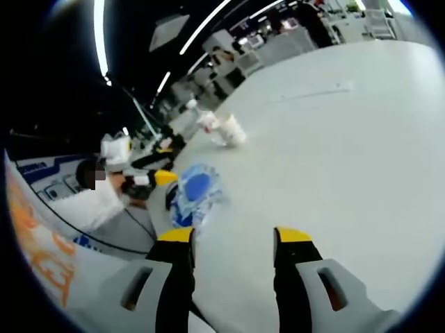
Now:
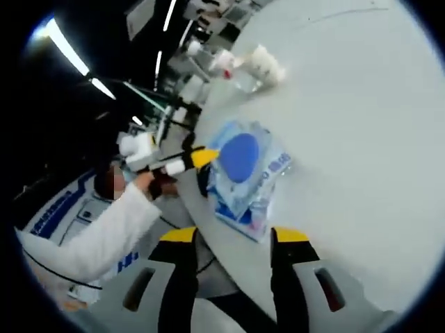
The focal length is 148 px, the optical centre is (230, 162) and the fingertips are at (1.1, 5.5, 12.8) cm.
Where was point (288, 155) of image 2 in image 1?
[221, 190]
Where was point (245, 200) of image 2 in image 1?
[190, 209]
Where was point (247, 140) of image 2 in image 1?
[205, 178]
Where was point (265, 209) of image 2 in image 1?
[201, 218]
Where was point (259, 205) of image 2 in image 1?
[198, 214]
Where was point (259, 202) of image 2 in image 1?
[198, 213]
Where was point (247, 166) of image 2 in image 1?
[199, 193]
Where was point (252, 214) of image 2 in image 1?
[193, 219]
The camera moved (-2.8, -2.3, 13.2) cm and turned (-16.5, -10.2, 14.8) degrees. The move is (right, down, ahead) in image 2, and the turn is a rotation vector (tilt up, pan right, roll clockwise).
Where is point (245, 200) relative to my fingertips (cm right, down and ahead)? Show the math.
In image 1: (190, 209)
Lens distortion: too large to triangulate
Depth by eye ≈ 16.3 cm
Right of the camera ≈ 1.7 cm
Down from the camera ≈ 4.4 cm
Offset = (right, down, depth) − fingertips = (1.7, 4.4, 16.3) − (1.1, 5.5, 12.8) = (0.6, -1.1, 3.5) cm
Between the fingers? no
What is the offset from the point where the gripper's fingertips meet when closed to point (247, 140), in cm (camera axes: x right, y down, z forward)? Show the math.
In image 1: (205, 178)
Lens distortion: too large to triangulate
Depth by eye ≈ 23.5 cm
Right of the camera = (x − centre x) × depth / focal length = (247 − 230) × 23.5 / 148 = 2.7 cm
Down from the camera = (y − centre y) × depth / focal length = (140 − 162) × 23.5 / 148 = -3.5 cm
Offset = (right, down, depth) − fingertips = (2.7, -3.5, 23.5) − (1.1, 5.5, 12.8) = (1.6, -9.0, 10.7) cm
Between the fingers? no
